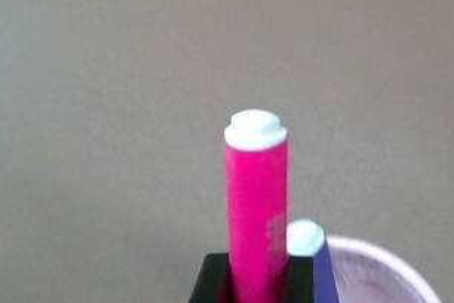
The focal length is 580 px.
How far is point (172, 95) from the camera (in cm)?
36.1
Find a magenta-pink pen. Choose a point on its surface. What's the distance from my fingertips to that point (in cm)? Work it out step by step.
Where the fingertips would meet: at (262, 293), depth ≈ 16.4 cm
Magenta-pink pen: at (255, 137), depth ≈ 12.8 cm
Ahead = object depth − fingertip depth = 12.8 − 16.4 = -3.6 cm
Right of the fingertips ≈ 0.1 cm
Down from the fingertips ≈ -4.8 cm
Total distance = √(ahead² + right² + down²) = √((-3.6)² + 0.1² + (-4.8)²) = 6.0 cm
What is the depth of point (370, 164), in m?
0.326
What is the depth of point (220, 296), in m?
0.137
